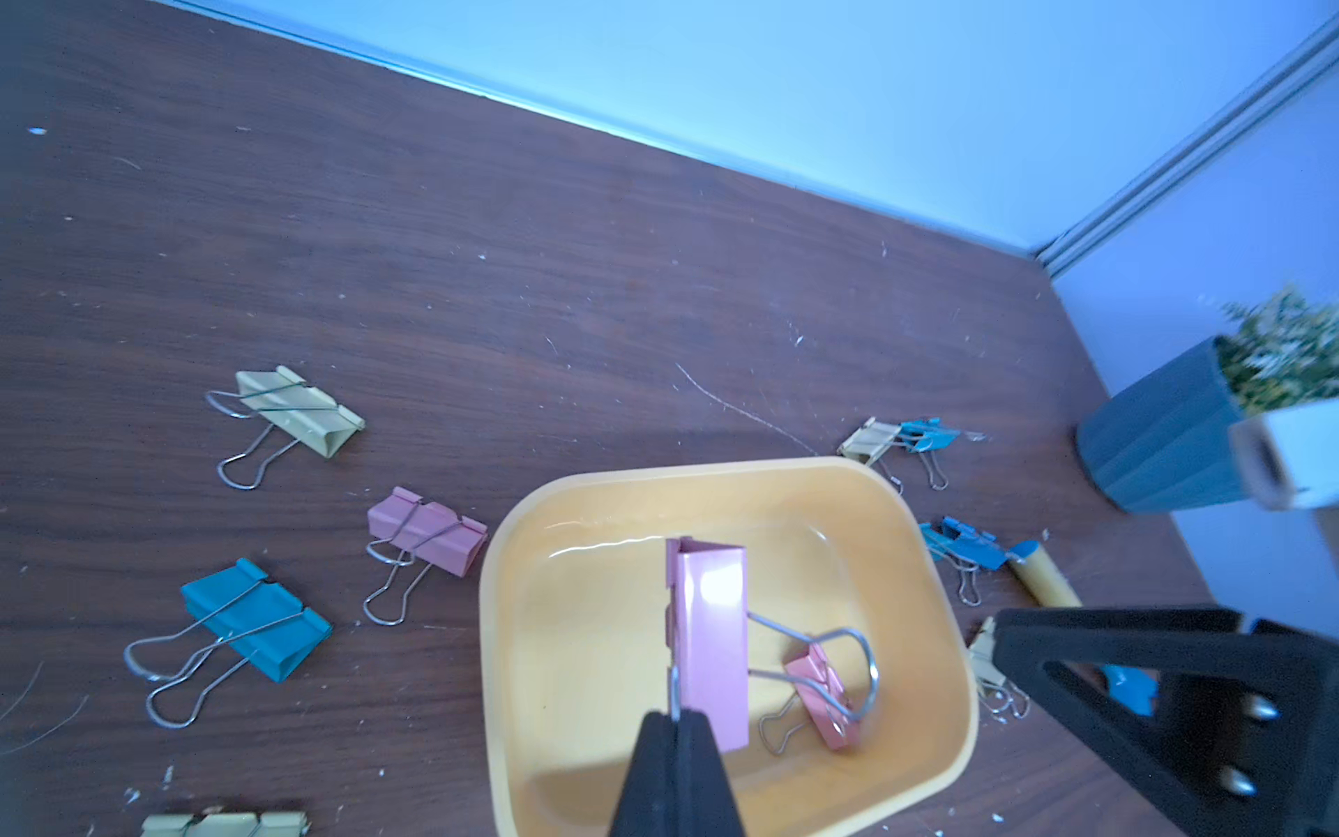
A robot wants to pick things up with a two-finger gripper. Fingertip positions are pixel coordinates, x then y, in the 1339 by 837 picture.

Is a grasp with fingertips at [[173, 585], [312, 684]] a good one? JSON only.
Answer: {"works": true}

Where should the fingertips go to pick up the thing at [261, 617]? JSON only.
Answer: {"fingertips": [[197, 573], [320, 668]]}

